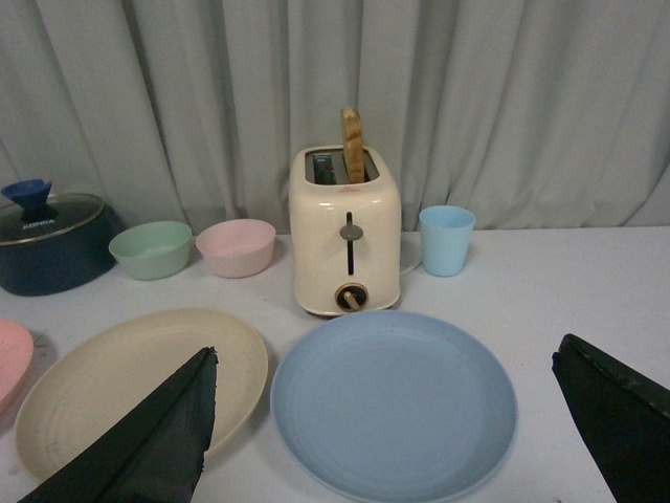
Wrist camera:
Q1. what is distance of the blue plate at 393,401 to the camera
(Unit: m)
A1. 0.406

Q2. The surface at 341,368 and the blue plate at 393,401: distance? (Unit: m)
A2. 0.067

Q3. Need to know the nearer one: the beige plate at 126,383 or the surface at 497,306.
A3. beige plate at 126,383

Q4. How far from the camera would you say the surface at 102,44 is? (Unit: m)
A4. 0.541

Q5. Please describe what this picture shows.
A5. The picture shows a white table in front of a grey curtain, holding a cream toaster with a slice of bread in it, several plates, two small bowls, a light blue cup and a dark blue pot with a lid, with dark gripper fingers visible at the edges.

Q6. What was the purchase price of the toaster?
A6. The photo cannot show this.

